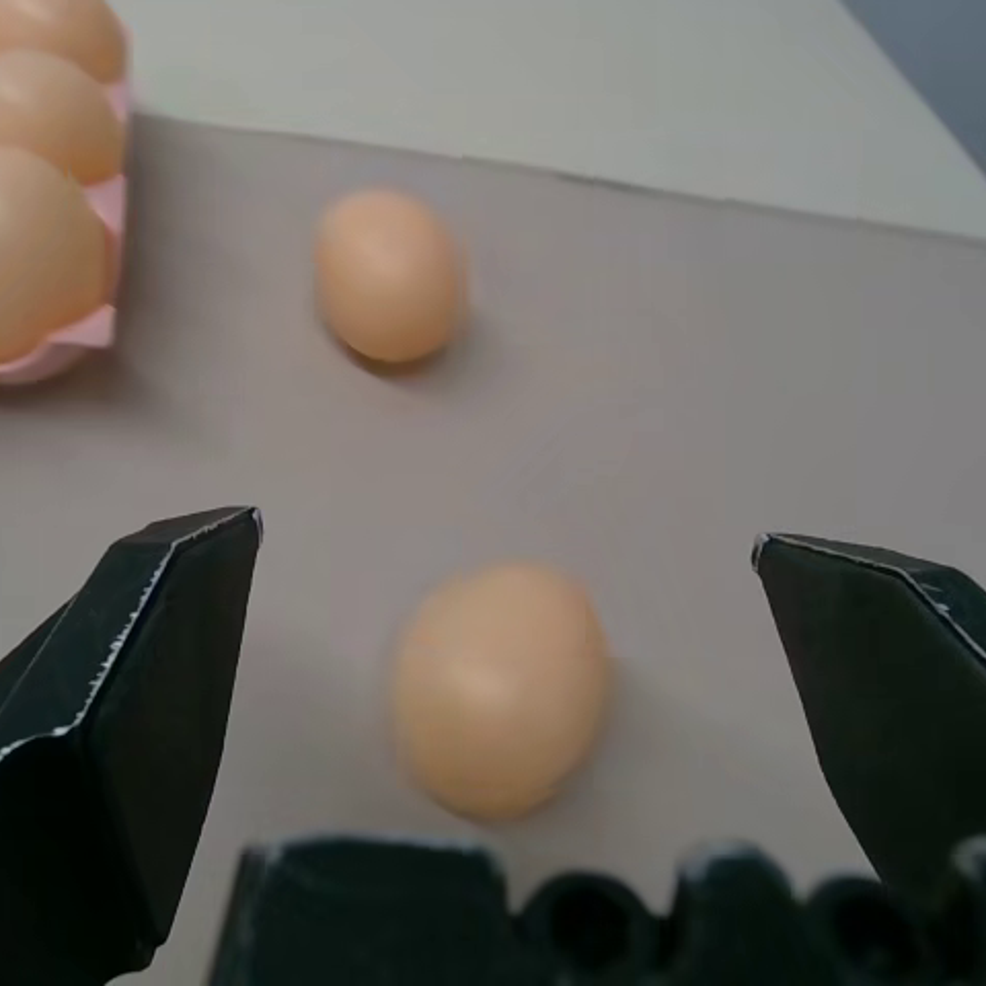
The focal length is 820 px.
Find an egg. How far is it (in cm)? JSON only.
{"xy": [500, 672], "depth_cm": 14.9}
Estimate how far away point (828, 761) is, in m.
0.085
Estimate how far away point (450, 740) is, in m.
0.150
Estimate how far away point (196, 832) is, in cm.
7.4
